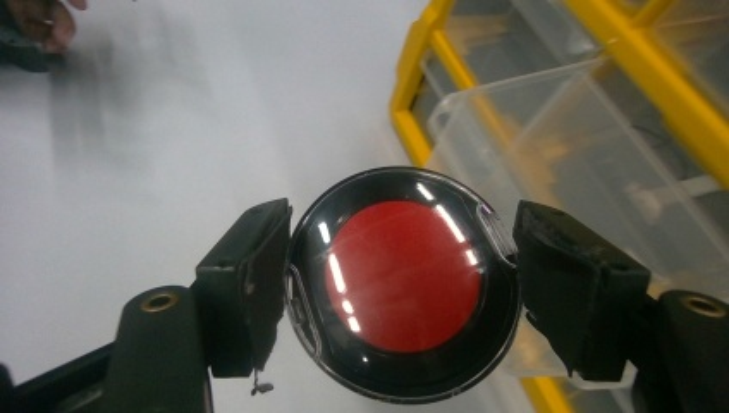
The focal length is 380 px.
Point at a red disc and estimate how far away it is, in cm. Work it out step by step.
Location: (404, 284)
Endpoints: (346, 222), (457, 333)
Apparent size = √((457 - 346)² + (333 - 222)²) = 157 px
Physical size ≈ 3.4 cm
Distance from the camera = focal length · physical size / apparent size = 380 · 3.4 / 157 = 8.2 cm
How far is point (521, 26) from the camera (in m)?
0.218
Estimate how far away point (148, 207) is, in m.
0.310
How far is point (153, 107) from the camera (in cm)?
35.6
